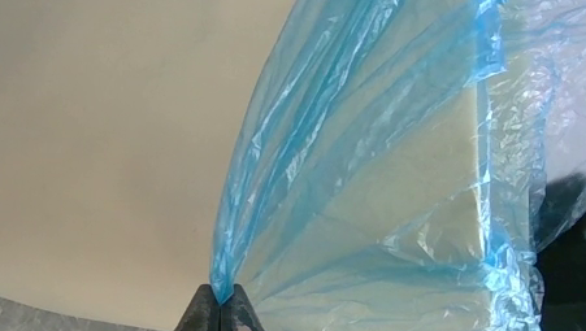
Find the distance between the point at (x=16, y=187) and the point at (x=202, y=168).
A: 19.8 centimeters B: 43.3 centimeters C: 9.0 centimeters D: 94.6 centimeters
C
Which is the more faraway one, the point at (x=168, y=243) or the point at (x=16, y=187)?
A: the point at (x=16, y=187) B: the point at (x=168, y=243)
A
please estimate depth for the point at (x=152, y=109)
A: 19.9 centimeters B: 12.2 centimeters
A
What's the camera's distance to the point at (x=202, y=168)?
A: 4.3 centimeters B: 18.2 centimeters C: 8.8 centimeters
B
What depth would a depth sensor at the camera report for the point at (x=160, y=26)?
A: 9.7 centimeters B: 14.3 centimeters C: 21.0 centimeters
C
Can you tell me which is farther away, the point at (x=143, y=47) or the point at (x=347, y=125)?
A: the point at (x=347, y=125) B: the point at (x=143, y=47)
B
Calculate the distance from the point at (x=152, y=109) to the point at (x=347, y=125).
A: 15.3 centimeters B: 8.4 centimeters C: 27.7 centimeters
B
